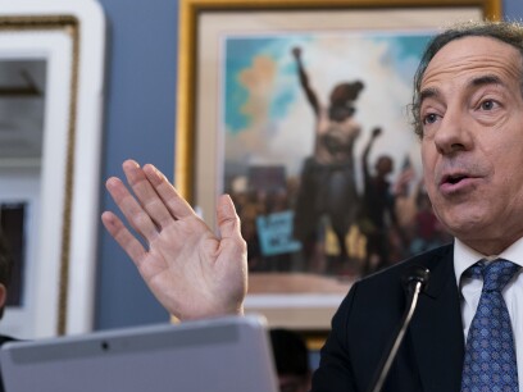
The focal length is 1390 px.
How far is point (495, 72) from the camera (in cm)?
159.0
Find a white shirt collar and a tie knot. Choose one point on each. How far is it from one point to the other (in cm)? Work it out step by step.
White shirt collar: pixel (519, 250), depth ≈ 154.3 cm
Tie knot: pixel (494, 273), depth ≈ 152.0 cm
Offset in the image plane ≈ 4.0 cm
Depth offset = 154.3 − 152.0 = 2.3 cm
Distance = √(offset in the image plane² + depth offset²) = √(4.0² + 2.3²) = 4.6 cm
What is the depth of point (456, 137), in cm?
154.8
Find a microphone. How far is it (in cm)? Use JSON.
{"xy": [385, 364], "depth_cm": 115.5}
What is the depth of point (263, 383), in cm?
100.6
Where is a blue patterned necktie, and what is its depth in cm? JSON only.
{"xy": [490, 369], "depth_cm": 143.8}
